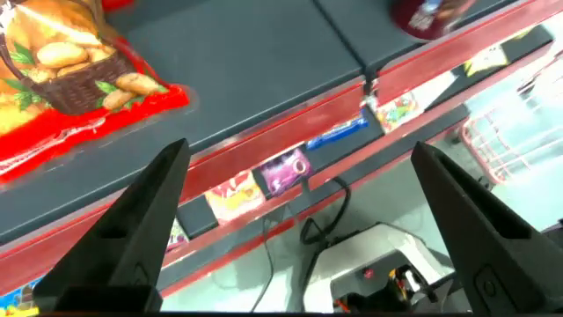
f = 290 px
What's the distance to the spot at (282, 132) from the camera position? Report lengths in inches. No need to be exact. Answer: about 10 in
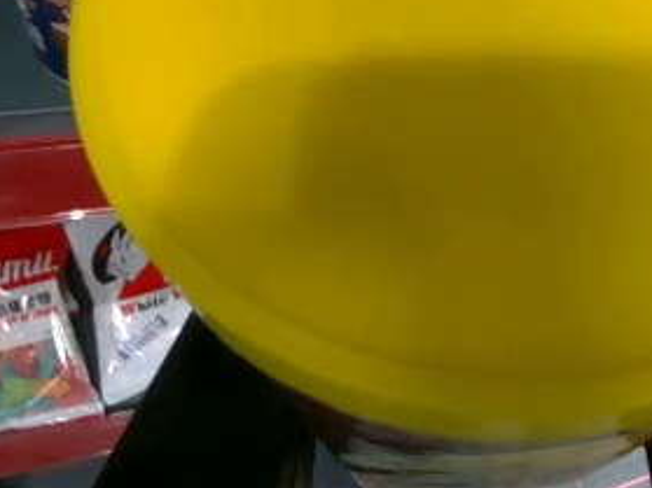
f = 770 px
What's the distance to the spot at (29, 454) from the camera position? Report lengths in inches. No need to be exact. Answer: about 28 in
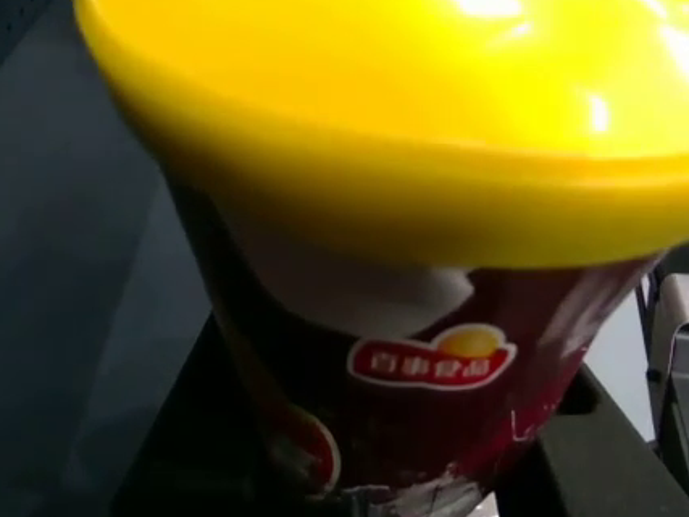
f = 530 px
What's the distance to the spot at (87, 226) from the camera position? Report lengths in inches. No need to be exact. Answer: about 12 in
